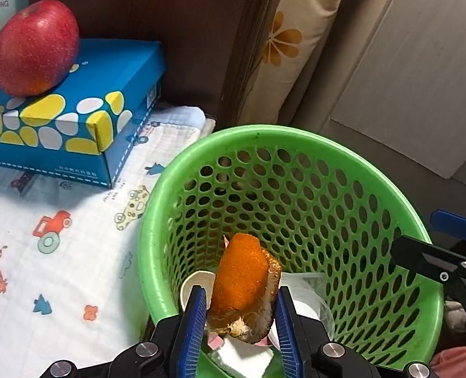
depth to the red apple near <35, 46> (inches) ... 6.6
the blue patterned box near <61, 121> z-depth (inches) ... 7.5
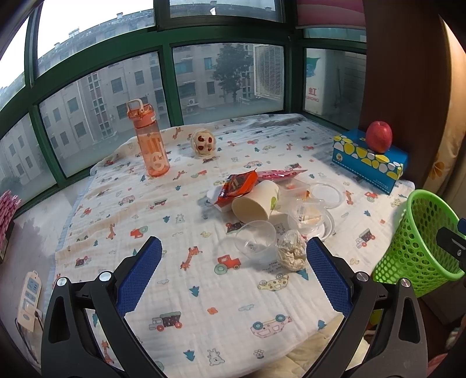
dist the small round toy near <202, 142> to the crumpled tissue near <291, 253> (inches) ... 16.5
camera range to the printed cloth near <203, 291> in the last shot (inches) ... 9.5
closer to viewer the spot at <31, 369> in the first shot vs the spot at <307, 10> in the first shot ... spot at <31, 369> in the first shot
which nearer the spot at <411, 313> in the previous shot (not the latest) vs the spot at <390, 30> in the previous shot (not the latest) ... spot at <411, 313> in the previous shot (not the latest)
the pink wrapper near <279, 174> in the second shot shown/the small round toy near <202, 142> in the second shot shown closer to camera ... pink wrapper
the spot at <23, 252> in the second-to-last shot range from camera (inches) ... 7.9
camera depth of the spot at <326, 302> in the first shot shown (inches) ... 14.1
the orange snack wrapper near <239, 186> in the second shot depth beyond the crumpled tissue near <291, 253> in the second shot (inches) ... 2.9
